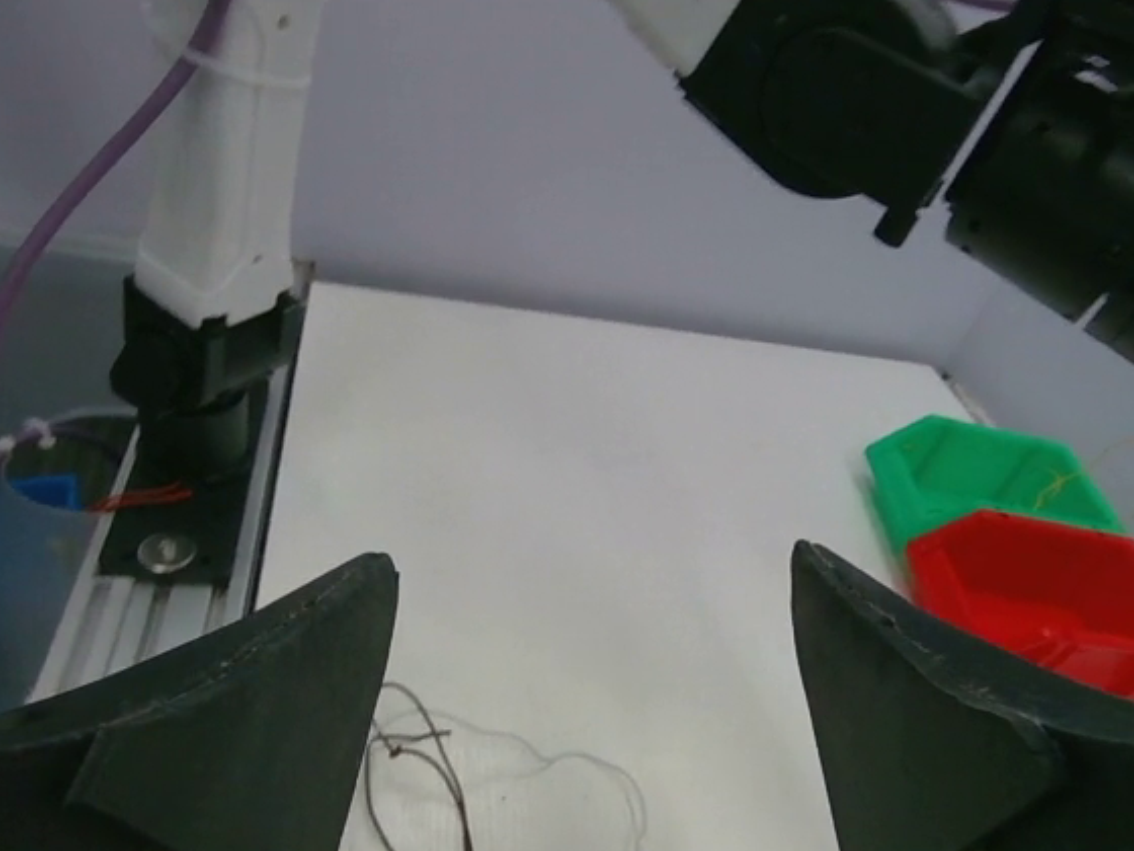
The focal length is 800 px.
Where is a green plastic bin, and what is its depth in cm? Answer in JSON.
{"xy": [942, 471], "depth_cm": 72.2}
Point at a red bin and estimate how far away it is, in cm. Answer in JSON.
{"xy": [1064, 596], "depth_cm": 64.8}
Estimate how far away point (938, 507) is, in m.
0.72
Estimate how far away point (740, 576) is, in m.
0.59
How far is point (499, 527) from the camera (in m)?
0.56
